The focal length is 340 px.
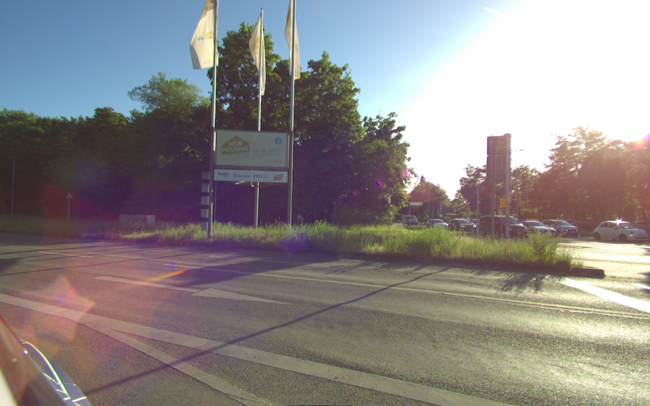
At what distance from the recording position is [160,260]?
970 cm

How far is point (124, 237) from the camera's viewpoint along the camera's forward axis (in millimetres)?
15241

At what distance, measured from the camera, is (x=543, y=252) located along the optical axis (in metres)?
8.49

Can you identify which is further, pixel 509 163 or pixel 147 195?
pixel 147 195

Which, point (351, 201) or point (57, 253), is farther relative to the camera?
point (351, 201)

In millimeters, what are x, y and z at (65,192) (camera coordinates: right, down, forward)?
(-32987, -1146, 43806)

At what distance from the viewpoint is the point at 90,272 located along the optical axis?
7821mm

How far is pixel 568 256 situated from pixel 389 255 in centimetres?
436

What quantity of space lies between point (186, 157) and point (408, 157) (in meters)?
27.1

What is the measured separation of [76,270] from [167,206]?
31.5 meters

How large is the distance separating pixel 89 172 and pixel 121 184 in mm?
3560

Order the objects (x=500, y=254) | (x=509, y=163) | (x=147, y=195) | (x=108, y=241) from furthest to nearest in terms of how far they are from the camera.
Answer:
(x=147, y=195)
(x=509, y=163)
(x=108, y=241)
(x=500, y=254)

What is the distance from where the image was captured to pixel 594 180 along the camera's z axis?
61912 millimetres

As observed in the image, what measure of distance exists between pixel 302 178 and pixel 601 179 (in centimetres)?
5824

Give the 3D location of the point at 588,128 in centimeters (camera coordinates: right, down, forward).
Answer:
(5302, -1413, 6679)

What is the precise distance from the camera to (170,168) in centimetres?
3829

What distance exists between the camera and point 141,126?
127 feet

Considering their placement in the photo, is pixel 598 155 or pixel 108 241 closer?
pixel 108 241

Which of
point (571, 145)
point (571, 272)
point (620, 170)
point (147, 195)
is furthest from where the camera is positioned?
point (571, 145)

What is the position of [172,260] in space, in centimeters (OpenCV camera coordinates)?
(-435, 166, 994)

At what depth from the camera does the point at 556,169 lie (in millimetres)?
72188

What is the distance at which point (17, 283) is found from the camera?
6.76 meters

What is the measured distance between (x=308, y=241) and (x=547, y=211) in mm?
87129
